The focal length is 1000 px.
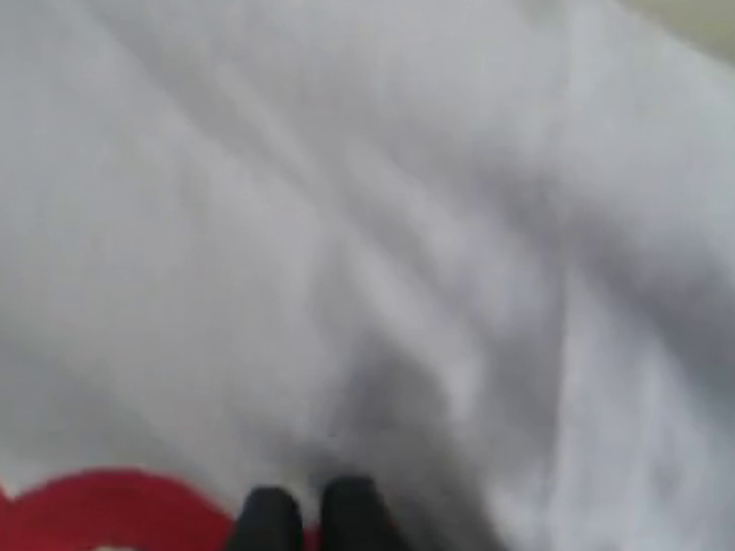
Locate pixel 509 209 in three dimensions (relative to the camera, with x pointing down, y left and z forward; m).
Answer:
(-0.007, -0.016, 0.115)

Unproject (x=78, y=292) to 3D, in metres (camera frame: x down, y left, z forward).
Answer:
(0.002, 0.036, 0.123)

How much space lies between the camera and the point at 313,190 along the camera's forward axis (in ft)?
0.40

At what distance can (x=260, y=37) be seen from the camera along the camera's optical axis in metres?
0.12

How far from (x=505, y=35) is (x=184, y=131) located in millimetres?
40

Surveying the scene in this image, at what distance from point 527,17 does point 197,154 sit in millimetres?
42

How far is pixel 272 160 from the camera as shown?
0.400 ft

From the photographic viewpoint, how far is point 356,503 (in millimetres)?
108

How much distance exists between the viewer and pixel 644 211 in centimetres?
11.1

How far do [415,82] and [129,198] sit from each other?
0.04 metres

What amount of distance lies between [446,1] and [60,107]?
50 millimetres

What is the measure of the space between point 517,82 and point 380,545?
53 millimetres

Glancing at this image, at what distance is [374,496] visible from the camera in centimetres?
11.0

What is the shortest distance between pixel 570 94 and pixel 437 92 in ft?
0.05

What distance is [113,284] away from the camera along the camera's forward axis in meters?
0.12

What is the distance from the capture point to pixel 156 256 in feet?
0.40

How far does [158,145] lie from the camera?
0.12m

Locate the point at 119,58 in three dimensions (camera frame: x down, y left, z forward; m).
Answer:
(-0.028, 0.032, 0.127)
